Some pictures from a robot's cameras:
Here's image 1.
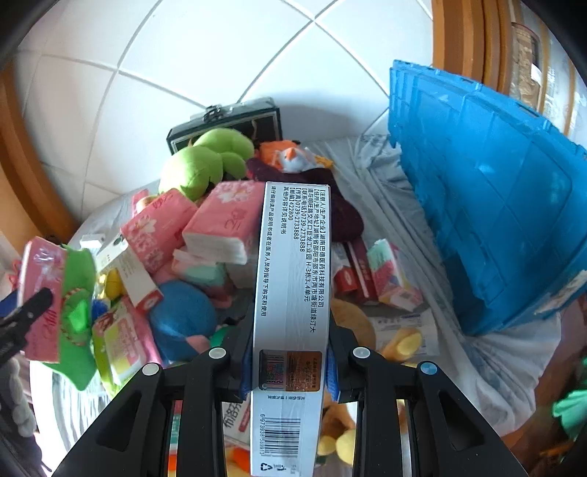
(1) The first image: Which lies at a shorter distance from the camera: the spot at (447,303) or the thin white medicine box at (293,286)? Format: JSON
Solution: {"value": "thin white medicine box at (293,286)"}
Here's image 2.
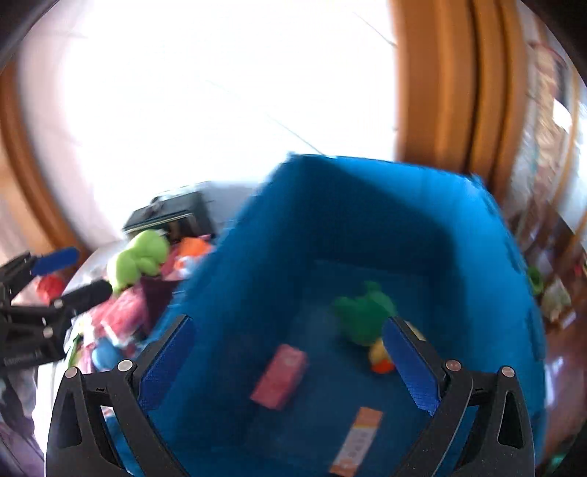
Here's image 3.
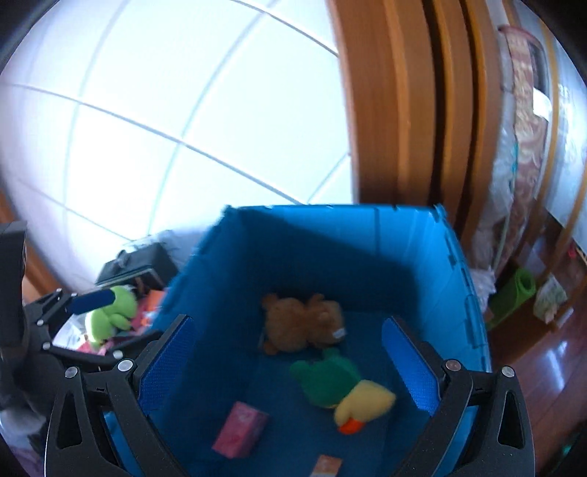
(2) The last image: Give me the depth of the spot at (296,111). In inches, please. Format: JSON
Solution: {"value_in": 20.8}
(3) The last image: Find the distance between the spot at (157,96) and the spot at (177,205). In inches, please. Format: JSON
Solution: {"value_in": 13.8}
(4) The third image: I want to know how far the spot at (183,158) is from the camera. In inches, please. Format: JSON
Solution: {"value_in": 22.0}
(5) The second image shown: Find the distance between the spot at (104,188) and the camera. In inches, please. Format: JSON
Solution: {"value_in": 26.1}
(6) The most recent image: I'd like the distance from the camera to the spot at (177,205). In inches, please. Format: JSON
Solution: {"value_in": 25.6}
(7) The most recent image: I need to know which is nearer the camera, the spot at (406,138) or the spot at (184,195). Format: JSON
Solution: {"value": "spot at (406,138)"}
